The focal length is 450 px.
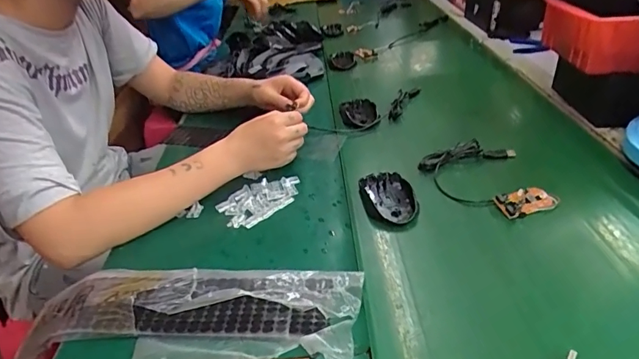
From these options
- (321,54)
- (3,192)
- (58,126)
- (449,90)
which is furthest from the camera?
(321,54)

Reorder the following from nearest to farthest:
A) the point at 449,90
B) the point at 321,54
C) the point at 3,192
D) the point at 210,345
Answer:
the point at 210,345 → the point at 3,192 → the point at 449,90 → the point at 321,54

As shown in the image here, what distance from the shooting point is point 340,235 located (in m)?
0.55

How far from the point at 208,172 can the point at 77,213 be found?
0.17 m

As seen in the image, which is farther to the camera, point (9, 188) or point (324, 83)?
point (324, 83)

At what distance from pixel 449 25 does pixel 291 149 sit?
3.397ft

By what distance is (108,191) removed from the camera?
0.57m

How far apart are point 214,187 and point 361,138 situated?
0.27m

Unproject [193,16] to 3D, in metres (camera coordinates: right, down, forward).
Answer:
(-0.361, -0.467, 1.301)

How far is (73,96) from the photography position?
2.354 feet

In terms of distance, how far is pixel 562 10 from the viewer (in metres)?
0.74

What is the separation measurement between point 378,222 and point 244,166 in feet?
0.68

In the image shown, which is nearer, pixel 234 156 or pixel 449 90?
pixel 234 156

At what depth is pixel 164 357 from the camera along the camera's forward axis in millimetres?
407

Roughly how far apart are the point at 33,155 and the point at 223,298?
0.30 meters

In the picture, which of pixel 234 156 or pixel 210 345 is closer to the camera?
pixel 210 345

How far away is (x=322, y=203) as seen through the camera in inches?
23.97

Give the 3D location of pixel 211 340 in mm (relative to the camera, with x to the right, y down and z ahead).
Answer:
(-102, 151, 426)

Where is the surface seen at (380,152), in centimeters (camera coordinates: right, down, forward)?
(9.6, -4.1, 71.0)

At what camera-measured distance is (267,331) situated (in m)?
0.43

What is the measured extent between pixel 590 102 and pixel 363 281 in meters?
0.61

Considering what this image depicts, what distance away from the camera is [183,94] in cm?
88.1

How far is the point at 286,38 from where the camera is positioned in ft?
3.96
